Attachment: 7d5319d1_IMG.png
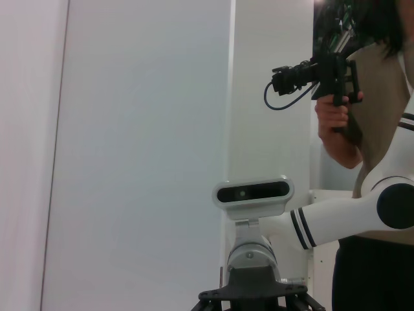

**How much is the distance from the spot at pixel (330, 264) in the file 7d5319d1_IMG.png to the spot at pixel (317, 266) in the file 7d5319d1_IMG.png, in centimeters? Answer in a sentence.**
They're about 5 centimeters apart.

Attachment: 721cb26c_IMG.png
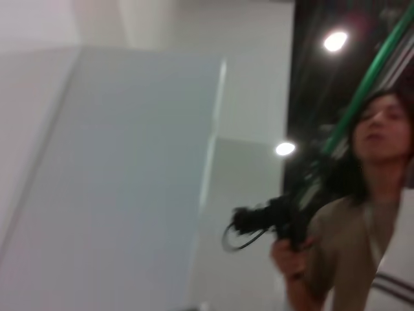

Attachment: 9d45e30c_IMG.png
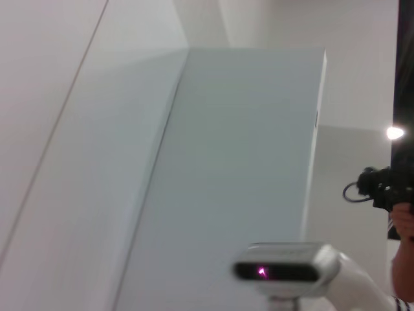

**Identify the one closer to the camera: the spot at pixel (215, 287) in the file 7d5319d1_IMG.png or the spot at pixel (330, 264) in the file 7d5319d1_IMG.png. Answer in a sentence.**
The spot at pixel (215, 287) in the file 7d5319d1_IMG.png is nearer.

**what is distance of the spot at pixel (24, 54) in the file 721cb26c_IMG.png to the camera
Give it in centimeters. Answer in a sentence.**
Its depth is about 86 centimeters.

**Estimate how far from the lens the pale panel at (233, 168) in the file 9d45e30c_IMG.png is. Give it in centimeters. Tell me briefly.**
Close to 101 centimeters.

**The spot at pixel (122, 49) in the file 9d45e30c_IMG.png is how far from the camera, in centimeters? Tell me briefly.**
Approximately 86 centimeters.

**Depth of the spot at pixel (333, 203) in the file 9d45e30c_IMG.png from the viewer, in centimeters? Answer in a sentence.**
Its depth is about 202 centimeters.

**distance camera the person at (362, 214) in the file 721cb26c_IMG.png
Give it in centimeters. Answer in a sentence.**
The camera is 100 centimeters from the person at (362, 214) in the file 721cb26c_IMG.png.

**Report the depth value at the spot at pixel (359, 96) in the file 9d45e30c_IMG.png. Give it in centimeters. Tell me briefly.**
Roughly 227 centimeters.

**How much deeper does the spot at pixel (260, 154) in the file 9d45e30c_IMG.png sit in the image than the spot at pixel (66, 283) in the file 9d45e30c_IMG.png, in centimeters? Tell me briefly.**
by 28 centimeters

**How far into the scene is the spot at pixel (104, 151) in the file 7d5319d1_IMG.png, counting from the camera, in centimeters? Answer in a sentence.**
Its depth is about 92 centimeters.

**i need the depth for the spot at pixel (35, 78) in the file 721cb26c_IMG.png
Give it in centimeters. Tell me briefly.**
92 centimeters, roughly.

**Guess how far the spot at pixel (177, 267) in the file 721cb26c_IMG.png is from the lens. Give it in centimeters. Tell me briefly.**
Somewhere near 83 centimeters.

